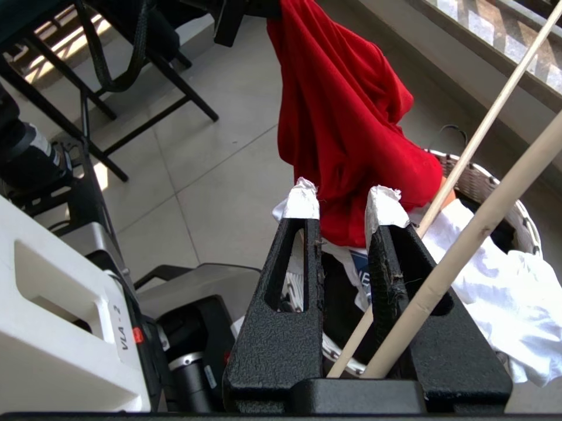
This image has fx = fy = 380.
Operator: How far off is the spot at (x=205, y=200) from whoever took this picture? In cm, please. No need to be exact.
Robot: From where the picture was taken, the spot at (x=205, y=200) is about 126 centimeters away.
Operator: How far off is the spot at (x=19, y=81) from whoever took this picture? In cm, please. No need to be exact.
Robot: From where the picture was taken, the spot at (x=19, y=81) is about 113 centimeters away.
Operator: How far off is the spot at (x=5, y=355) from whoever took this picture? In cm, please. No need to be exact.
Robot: From where the picture was taken, the spot at (x=5, y=355) is about 29 centimeters away.
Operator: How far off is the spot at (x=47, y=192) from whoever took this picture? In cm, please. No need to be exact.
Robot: From where the picture was taken, the spot at (x=47, y=192) is about 64 centimeters away.
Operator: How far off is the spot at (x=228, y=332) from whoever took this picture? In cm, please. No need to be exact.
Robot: From where the picture was taken, the spot at (x=228, y=332) is about 72 centimeters away.
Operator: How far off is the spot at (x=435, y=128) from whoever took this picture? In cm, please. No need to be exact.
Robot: From where the picture was taken, the spot at (x=435, y=128) is about 100 centimeters away.
